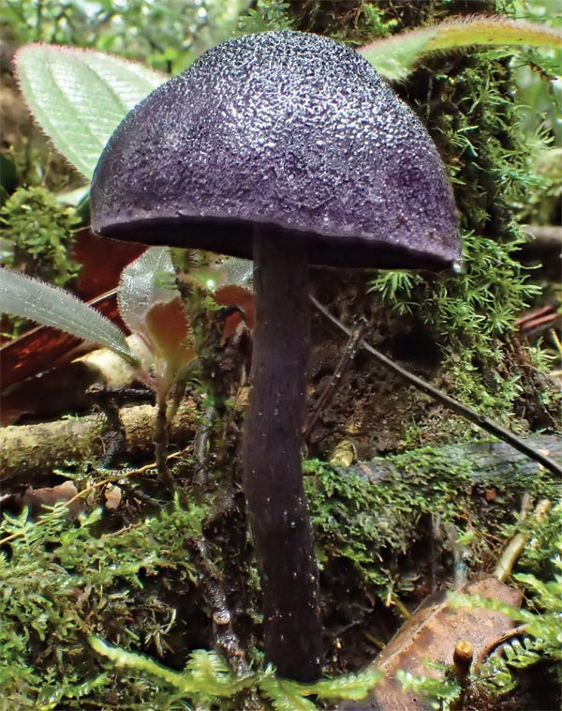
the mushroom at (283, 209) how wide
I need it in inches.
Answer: approximately 1.8in
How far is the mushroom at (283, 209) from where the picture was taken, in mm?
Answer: approximately 112mm
